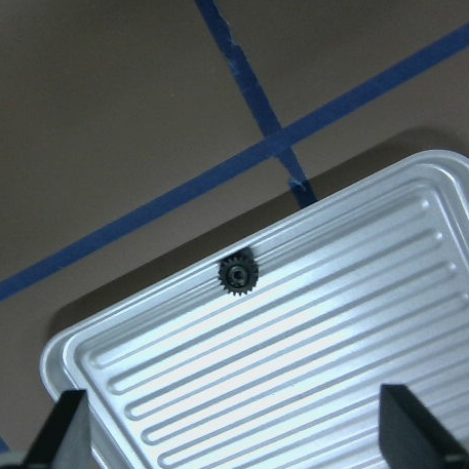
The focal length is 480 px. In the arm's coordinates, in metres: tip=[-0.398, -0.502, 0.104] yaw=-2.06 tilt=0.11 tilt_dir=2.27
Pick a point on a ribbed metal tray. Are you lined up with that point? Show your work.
Ribbed metal tray: at (391, 284)
Where the gripper would land: (225, 289)
Offset right in the picture ~ 0.089 m
Offset up in the picture ~ 0.002 m
Picture right, in the arm's axes = (cos(yaw), sin(yaw)) = (cos(-2.06), sin(-2.06)) = (-0.470, -0.883)
Picture up, in the arm's axes = (-sin(yaw), cos(yaw)) = (0.883, -0.470)
Move = offset right * picture right + offset up * picture up = 0.089 * (-0.470, -0.883) + 0.002 * (0.883, -0.470) = (-0.040, -0.080) m
Goal = tip + move = (-0.398, -0.502) + (-0.040, -0.080) = (-0.438, -0.582) m
Length of the move = sqrt((-0.040)**2 + (-0.080)**2) = 0.089 m
Lined up (within 0.02 m)? 0.089 >= 0.02, so no
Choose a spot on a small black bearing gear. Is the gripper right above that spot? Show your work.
Small black bearing gear: at (238, 269)
Where the gripper would land: (225, 289)
Offset right in the picture ~ 0.007 m
Offset up in the picture ~ 0.014 m
Picture right, in the arm's axes = (cos(yaw), sin(yaw)) = (cos(-2.06), sin(-2.06)) = (-0.470, -0.883)
Picture up, in the arm's axes = (-sin(yaw), cos(yaw)) = (0.883, -0.470)
Move = offset right * picture right + offset up * picture up = 0.007 * (-0.470, -0.883) + 0.014 * (0.883, -0.470) = (0.009, -0.013) m
Goal = tip + move = (-0.398, -0.502) + (0.009, -0.013) = (-0.389, -0.515) m
Length of the move = sqrt(0.009**2 + (-0.013)**2) = 0.016 m
Lined up (within 0.02 m)? 0.016 < 0.02, so yes
